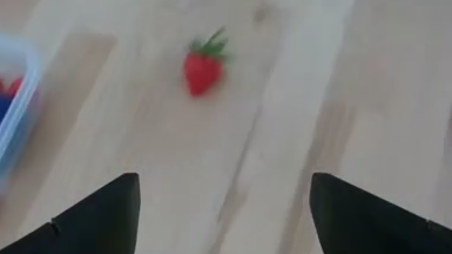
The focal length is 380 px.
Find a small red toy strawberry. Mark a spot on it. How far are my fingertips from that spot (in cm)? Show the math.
Where the fingertips would meet: pixel (228, 193), depth ≈ 11.0 cm
Small red toy strawberry: pixel (204, 59), depth ≈ 31.9 cm
Forward = object depth − fingertip depth = 31.9 − 11.0 = 20.9 cm
Right of the fingertips ≈ 0.0 cm
Down from the fingertips ≈ -7.6 cm
Straight-line distance = √(forward² + right² + down²) = √(20.9² + 0.0² + (-7.6)²) = 22.2 cm
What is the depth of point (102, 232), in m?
0.075
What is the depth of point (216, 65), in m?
0.320
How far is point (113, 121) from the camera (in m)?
0.319
